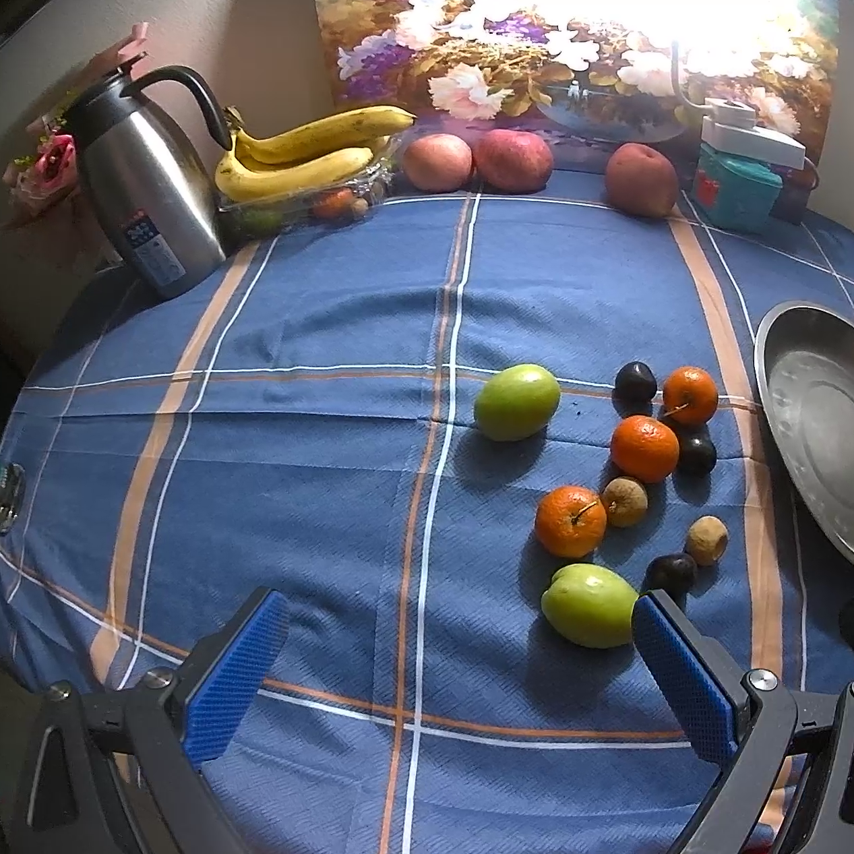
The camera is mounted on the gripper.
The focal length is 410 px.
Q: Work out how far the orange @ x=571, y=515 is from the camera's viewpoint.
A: about 0.195m
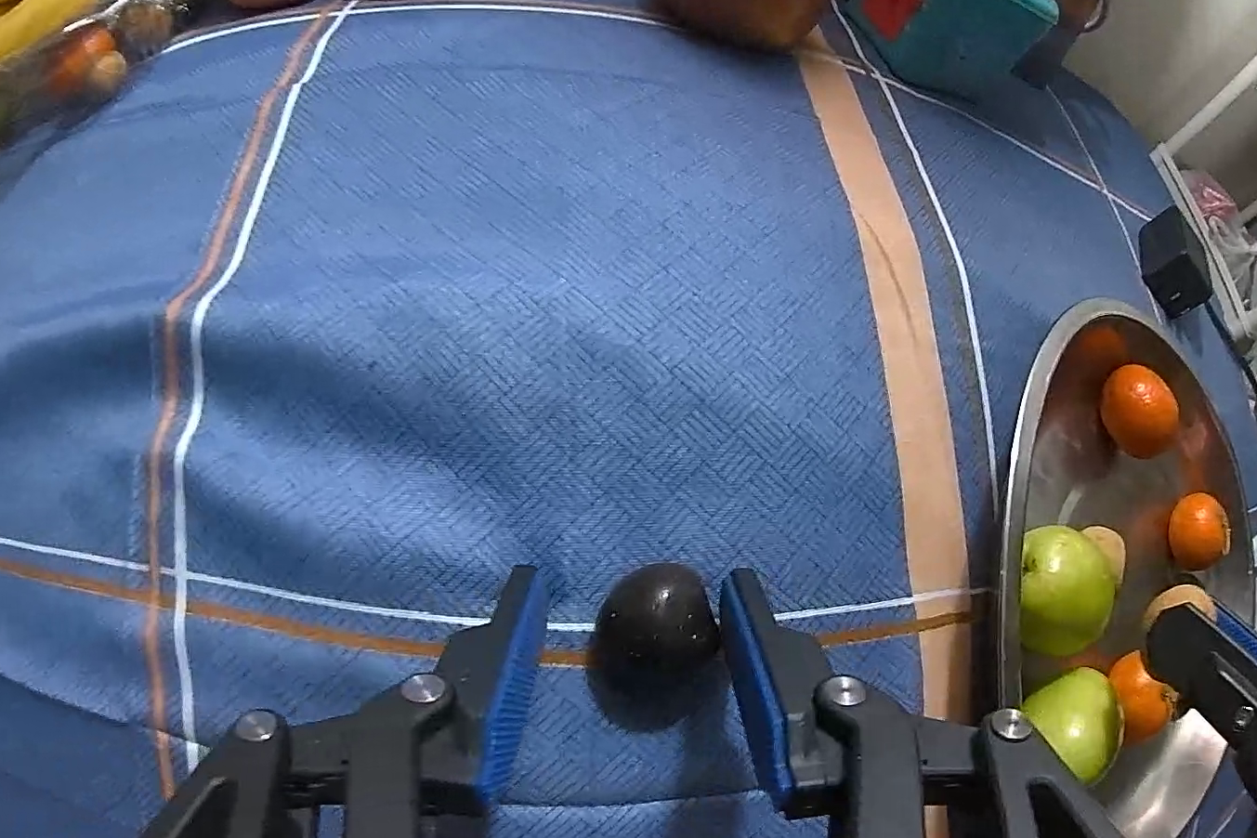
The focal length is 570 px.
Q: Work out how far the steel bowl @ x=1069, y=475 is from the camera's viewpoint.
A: about 0.170m
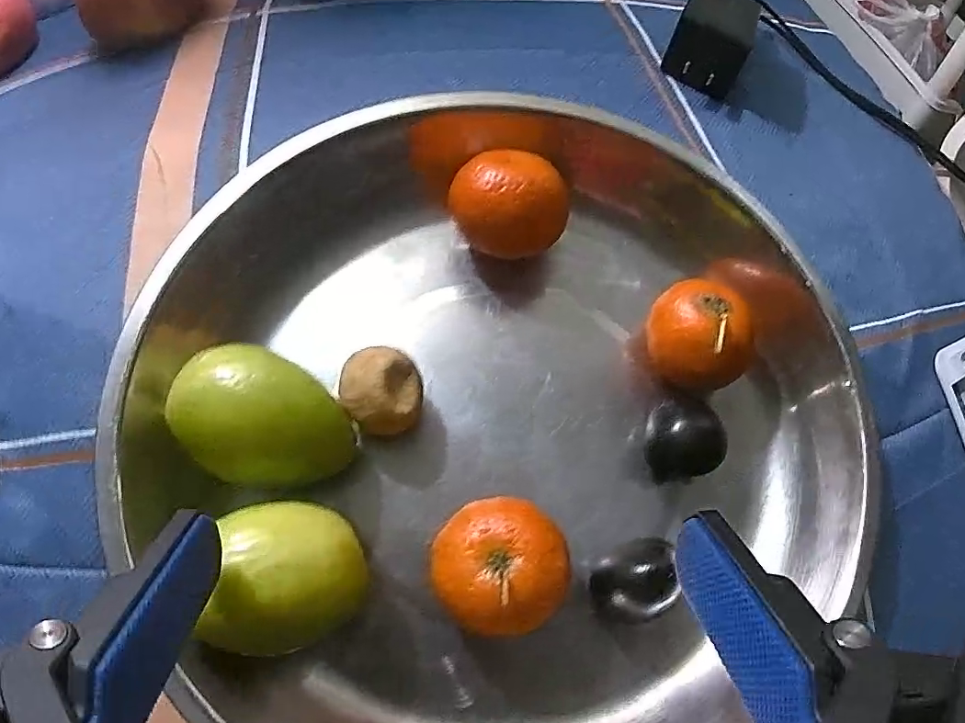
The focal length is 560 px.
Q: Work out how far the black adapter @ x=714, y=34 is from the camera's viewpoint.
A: about 0.211m
